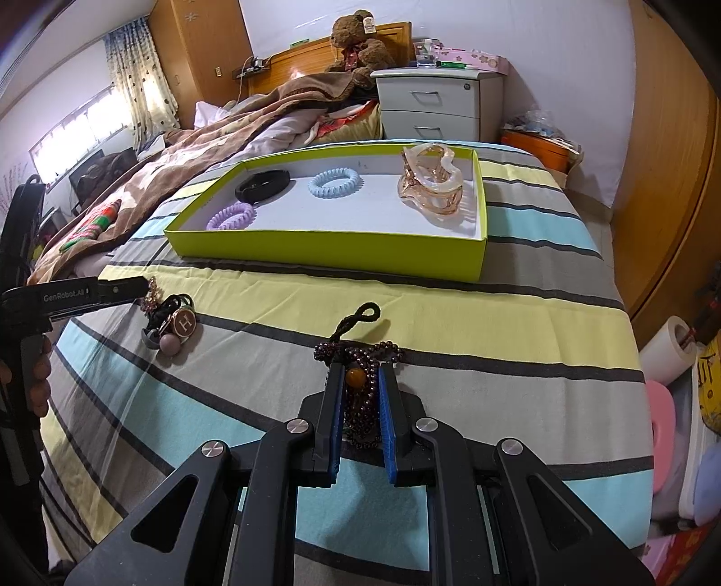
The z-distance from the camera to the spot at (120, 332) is 18.4 centimetres.
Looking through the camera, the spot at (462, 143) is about 31.1 centimetres away.
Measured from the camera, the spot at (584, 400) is 9.8 centimetres away.
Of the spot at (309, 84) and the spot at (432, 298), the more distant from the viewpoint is the spot at (309, 84).
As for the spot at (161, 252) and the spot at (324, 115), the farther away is the spot at (324, 115).
